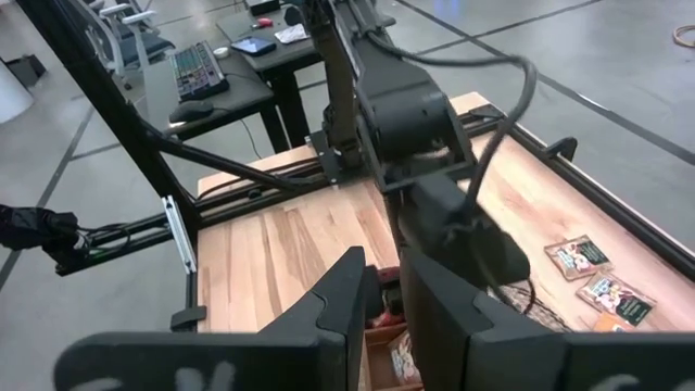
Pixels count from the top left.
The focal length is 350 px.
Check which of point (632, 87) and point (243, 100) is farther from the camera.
My answer is point (632, 87).

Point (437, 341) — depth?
Around 0.07 m.

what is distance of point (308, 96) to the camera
Roughly 2.71 m from the viewpoint.

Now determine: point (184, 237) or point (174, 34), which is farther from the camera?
Point (174, 34) is the more distant one.

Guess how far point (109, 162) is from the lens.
It's 2.64 m away.

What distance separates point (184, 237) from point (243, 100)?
approx 0.48 m

